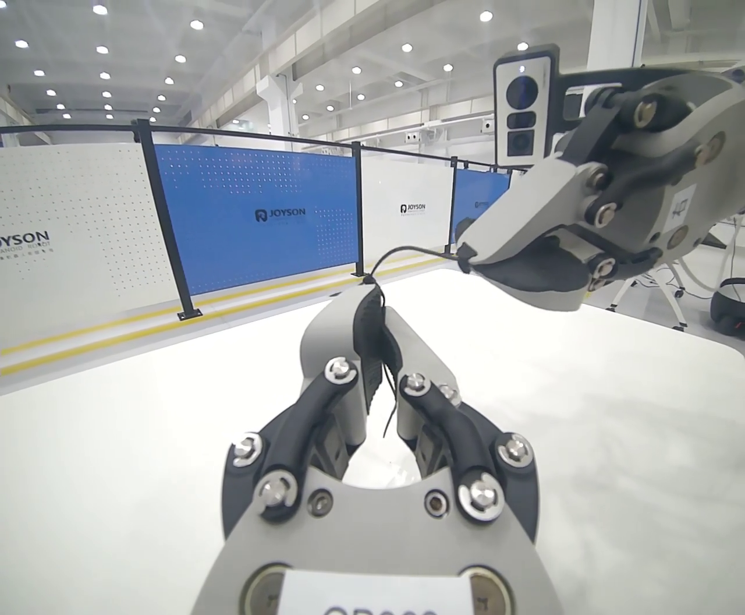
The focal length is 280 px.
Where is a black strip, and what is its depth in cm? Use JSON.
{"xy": [143, 127], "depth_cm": 140.7}
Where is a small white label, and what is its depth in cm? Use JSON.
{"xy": [306, 592], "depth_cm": 4.2}
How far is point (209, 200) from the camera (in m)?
1.786
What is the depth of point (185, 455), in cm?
23.2
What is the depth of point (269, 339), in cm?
42.0
